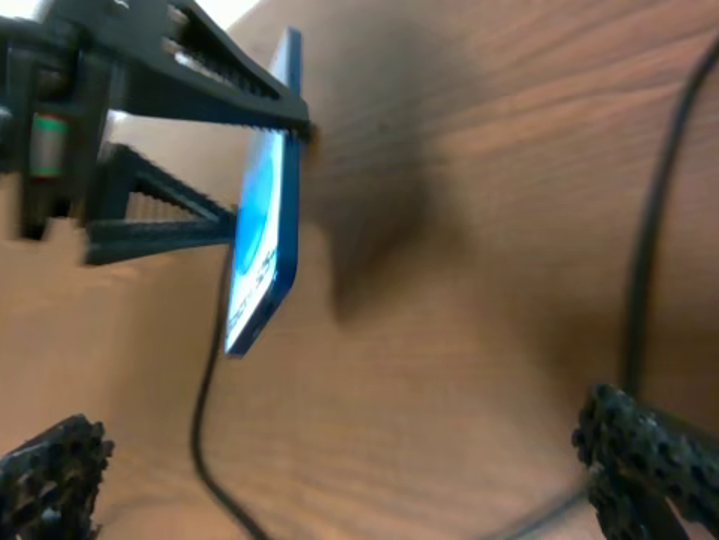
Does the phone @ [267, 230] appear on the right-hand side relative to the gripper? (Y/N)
N.
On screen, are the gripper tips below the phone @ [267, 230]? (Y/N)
Y.
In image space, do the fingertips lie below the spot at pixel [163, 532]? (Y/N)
N.
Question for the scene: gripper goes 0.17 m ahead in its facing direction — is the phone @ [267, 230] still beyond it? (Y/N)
N.
